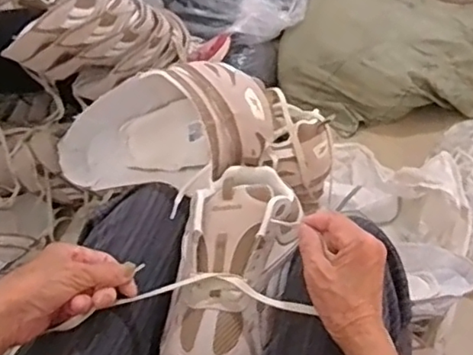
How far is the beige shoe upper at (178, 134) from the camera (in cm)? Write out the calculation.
Opposite edges: (59, 162), (268, 101)
True size ≈ 26.9 cm
Size in pixels = √((268 - 59)² + (162 - 101)²) = 218 px
Focal length ≈ 580 px
Depth = focal length · true size / size in pixels = 580 · 26.9 / 218 = 71.6 cm
